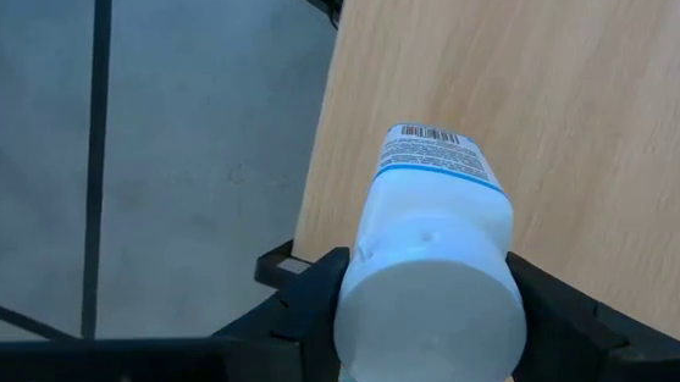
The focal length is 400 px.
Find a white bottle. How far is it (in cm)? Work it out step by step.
Location: (429, 314)
Edges: (354, 248), (519, 295)
Span in the image = sqrt((519 - 354)**2 + (295 - 248)**2) = 172 px
Real span ~ 3.5 cm
Distance = focal length * real span / span in the image = 400 * 3.5 / 172 = 8.1 cm
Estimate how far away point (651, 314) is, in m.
0.176
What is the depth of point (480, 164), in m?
0.110
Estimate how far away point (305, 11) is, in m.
1.180
